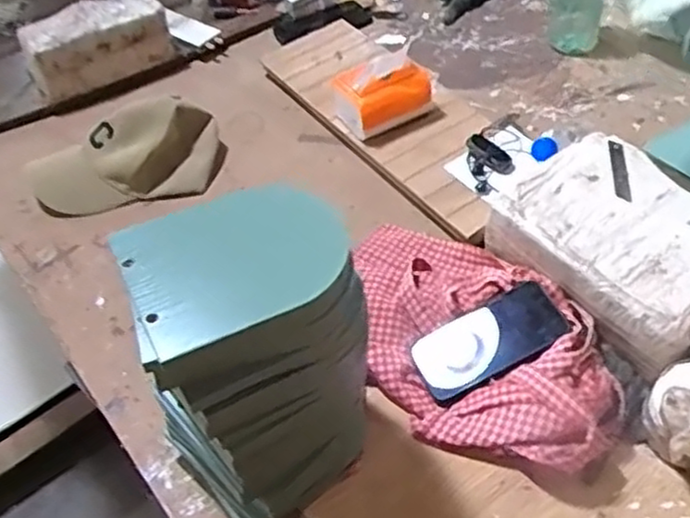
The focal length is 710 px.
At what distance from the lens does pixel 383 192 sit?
102.8 centimetres

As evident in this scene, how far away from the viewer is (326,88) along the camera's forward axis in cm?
113.8

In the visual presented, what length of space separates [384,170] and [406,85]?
0.419 ft

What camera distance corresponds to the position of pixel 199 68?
1.281 metres

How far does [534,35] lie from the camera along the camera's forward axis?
1.257 m

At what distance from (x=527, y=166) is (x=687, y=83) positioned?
1.171ft

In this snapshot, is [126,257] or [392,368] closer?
[126,257]

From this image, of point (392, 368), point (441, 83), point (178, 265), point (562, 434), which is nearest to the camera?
point (178, 265)

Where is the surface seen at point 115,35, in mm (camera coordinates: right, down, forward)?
(-382, -372, 1188)

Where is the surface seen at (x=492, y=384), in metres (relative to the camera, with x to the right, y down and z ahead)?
(0.155, 0.132, 0.750)

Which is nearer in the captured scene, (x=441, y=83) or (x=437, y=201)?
(x=437, y=201)

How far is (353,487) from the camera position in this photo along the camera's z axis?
2.344 ft

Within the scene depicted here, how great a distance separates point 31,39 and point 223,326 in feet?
2.618

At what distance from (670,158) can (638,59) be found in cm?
37.4

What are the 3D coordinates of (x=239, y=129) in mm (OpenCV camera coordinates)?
(-177, -217, 1195)

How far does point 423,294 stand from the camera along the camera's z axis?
85.0 cm

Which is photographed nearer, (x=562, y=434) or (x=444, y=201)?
(x=562, y=434)

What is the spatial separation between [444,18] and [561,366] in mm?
810

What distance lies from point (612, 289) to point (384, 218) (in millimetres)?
355

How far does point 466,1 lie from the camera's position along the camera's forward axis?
131.2 centimetres

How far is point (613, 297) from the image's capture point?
74.8 centimetres

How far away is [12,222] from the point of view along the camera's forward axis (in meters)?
1.043

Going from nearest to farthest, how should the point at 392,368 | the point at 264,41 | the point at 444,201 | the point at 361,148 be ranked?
the point at 392,368, the point at 444,201, the point at 361,148, the point at 264,41
